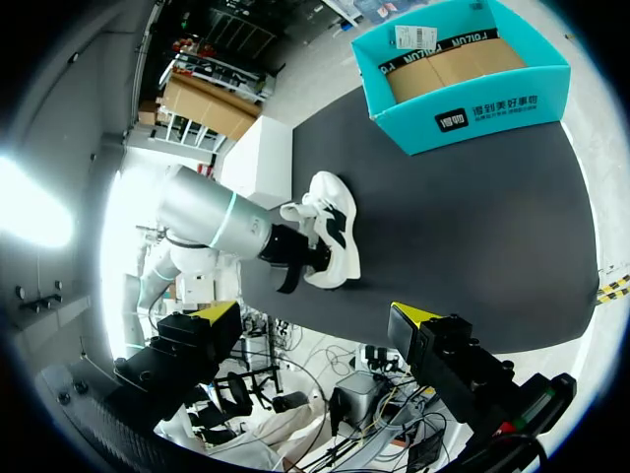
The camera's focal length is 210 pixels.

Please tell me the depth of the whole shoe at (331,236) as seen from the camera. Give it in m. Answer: 0.43
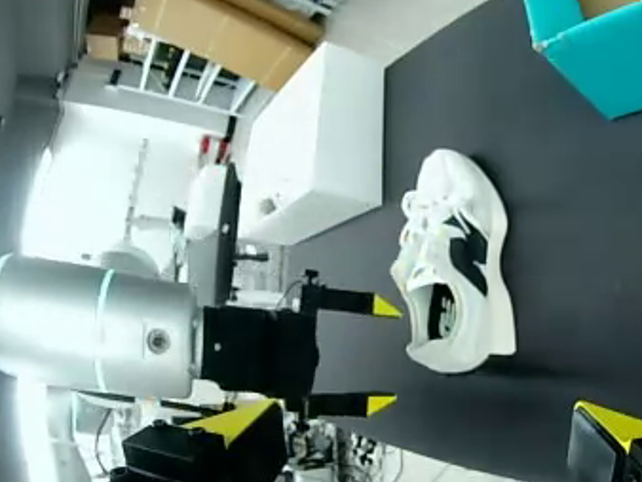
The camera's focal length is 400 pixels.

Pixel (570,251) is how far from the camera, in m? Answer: 0.37
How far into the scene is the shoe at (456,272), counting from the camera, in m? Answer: 0.41
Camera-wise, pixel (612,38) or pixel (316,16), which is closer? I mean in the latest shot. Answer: pixel (612,38)
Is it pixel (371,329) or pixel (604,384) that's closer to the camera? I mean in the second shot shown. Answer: pixel (604,384)
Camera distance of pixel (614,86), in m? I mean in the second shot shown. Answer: 0.29
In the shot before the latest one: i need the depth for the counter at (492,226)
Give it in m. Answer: 0.27
